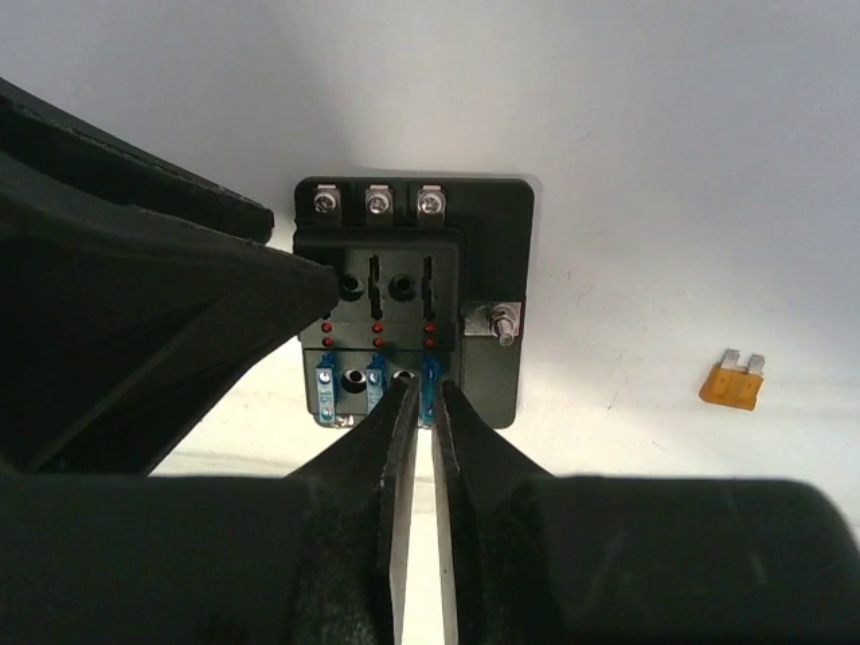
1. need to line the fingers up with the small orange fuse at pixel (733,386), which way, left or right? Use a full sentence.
Measured against the claw, the small orange fuse at pixel (733,386) lies right.
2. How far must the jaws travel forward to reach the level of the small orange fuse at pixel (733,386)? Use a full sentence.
In the pointing direction, the distance still to close between the jaws and the small orange fuse at pixel (733,386) is 1.9 cm.
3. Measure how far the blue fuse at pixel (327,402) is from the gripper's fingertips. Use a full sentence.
Measured at the fingertips, my distance to the blue fuse at pixel (327,402) is 3.4 cm.
